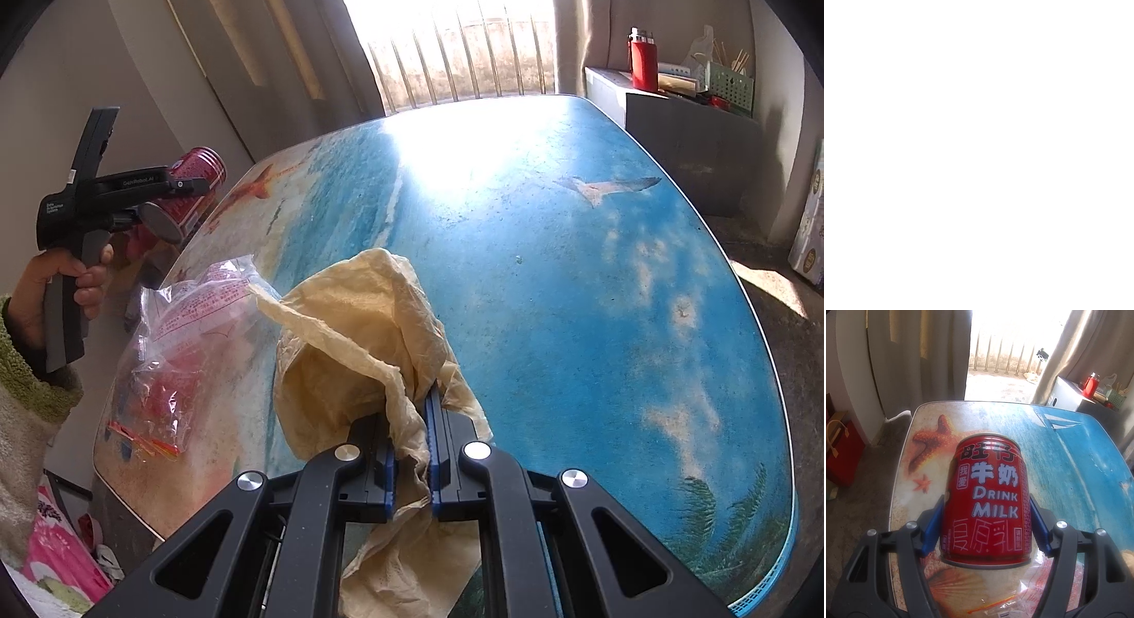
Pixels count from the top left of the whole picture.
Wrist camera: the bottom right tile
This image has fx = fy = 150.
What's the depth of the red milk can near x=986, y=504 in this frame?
8.1 centimetres
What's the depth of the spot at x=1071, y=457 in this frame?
26.7 centimetres
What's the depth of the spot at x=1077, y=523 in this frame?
18.6 centimetres
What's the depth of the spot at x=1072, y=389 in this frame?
73.1 centimetres
